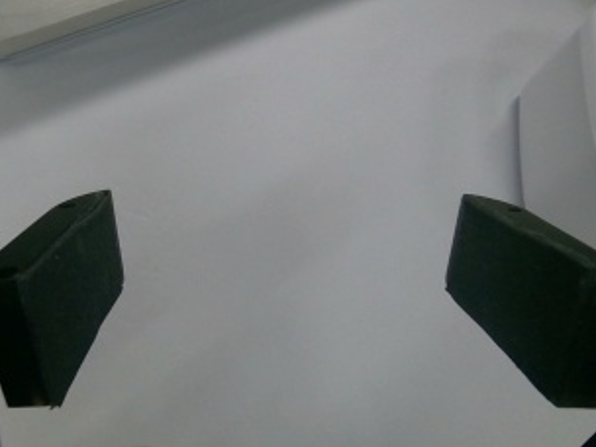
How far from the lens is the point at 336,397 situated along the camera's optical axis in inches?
7.22

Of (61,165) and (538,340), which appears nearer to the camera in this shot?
(538,340)

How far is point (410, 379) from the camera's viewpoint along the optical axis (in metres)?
0.193

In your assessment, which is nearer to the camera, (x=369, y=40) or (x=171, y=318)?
(x=171, y=318)

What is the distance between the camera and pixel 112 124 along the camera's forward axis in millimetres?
215

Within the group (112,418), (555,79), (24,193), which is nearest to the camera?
(112,418)

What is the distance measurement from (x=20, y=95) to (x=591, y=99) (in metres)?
0.276

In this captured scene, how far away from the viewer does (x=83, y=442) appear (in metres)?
0.155

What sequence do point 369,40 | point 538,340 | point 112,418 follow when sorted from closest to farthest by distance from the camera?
1. point 538,340
2. point 112,418
3. point 369,40

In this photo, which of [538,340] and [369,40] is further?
[369,40]

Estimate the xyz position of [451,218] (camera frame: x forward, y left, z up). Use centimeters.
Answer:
(23.3, -8.0, 0.3)

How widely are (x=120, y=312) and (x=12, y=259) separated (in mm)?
117

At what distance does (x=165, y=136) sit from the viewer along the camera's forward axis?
0.716ft

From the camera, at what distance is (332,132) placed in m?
0.241

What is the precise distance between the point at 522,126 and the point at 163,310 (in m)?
0.223

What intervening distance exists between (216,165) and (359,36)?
13.4 centimetres

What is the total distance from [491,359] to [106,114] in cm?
22.6

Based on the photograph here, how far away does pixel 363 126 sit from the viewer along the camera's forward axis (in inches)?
9.73

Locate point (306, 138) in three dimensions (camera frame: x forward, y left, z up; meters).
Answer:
(0.236, -0.004, 0.047)

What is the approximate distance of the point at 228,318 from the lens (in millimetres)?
187

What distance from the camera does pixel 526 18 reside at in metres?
0.315

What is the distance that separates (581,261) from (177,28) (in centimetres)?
24.4

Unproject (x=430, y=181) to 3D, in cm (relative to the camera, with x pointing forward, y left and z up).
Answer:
(24.1, -7.1, 2.3)
